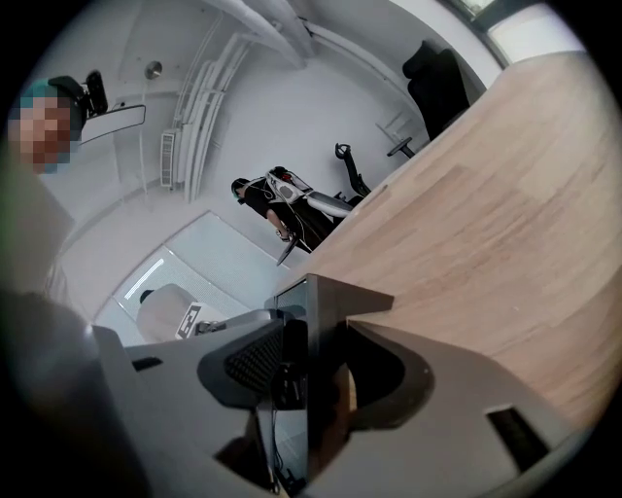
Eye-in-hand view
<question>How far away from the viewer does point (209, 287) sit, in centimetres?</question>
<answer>It's 190.4 cm away.</answer>
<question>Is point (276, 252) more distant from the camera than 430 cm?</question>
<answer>nope</answer>
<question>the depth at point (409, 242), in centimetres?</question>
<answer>I'd estimate 17.6 cm.</answer>
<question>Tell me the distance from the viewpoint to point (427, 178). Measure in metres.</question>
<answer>Looks like 0.213 m.</answer>
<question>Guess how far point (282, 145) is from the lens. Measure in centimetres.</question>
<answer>It's 175.5 cm away.</answer>
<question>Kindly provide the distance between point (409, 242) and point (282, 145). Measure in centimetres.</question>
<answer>I'd say 218.5 cm.</answer>
